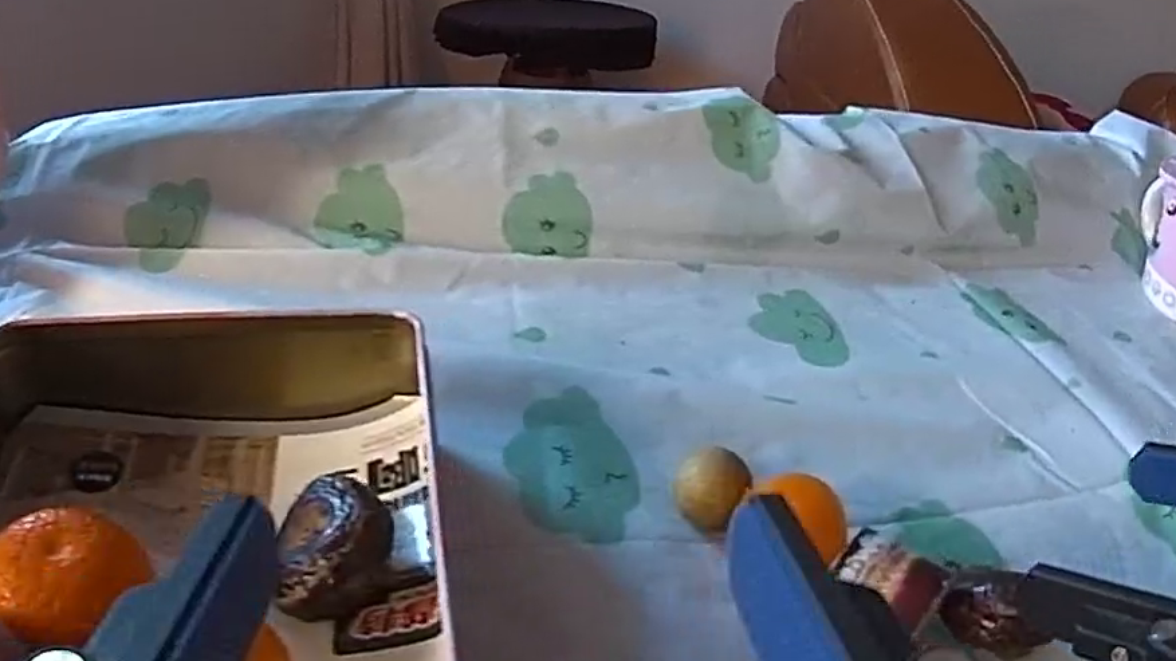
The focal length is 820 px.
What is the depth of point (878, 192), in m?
0.41
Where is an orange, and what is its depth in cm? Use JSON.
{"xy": [56, 567], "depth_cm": 16.6}
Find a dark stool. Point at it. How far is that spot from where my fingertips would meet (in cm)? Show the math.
Where the fingertips would meet: pixel (498, 510), depth ~ 13.1 cm
Dark stool: pixel (549, 42), depth ~ 199.3 cm
Ahead = object depth - fingertip depth = 199.3 - 13.1 = 186.2 cm
Right of the fingertips ~ 12.4 cm
Down from the fingertips ~ -67.5 cm
Straight-line distance = sqrt(ahead**2 + right**2 + down**2) = sqrt(186.2**2 + 12.4**2 + (-67.5)**2) = 198.4 cm
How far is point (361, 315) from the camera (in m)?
0.26
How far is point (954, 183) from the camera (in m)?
0.43
